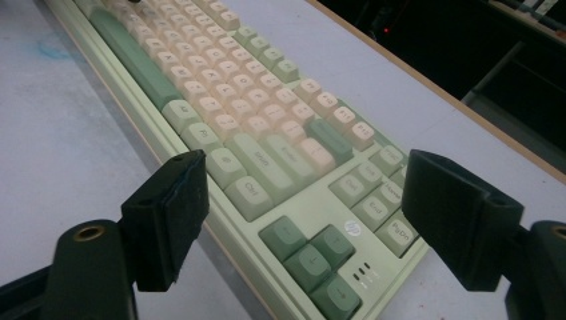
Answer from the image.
Q: What's the camera depth reading for pixel (490,66)? Report lengths in meters.
A: 1.377 metres
Q: Which is farther away in this picture, the keyboard at (267,134) or pixel (330,251)?
A: the keyboard at (267,134)
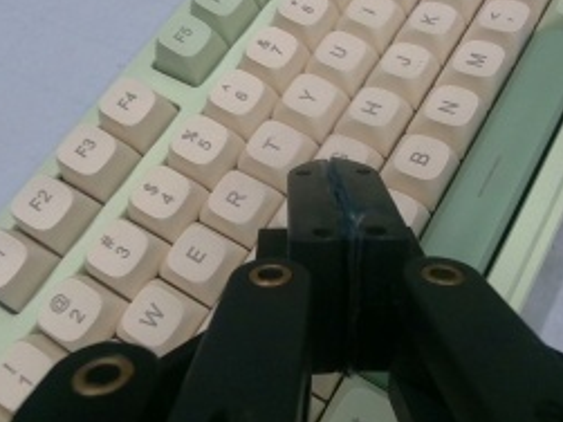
Q: What's the camera depth reading for the keyboard at (198,133)? Report lengths in meters.
A: 0.141 metres
Q: Which is farther away in this picture, pixel (124,315) or pixel (402,227)?
A: pixel (124,315)
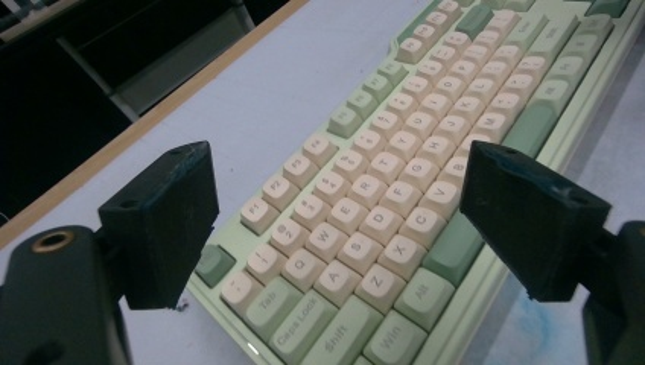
Q: What's the camera depth reading for the keyboard at (396,128)? Report lengths in meters.
A: 0.208 metres
Q: Which is farther away in this picture, pixel (592,157) or pixel (101,201)?
A: pixel (101,201)
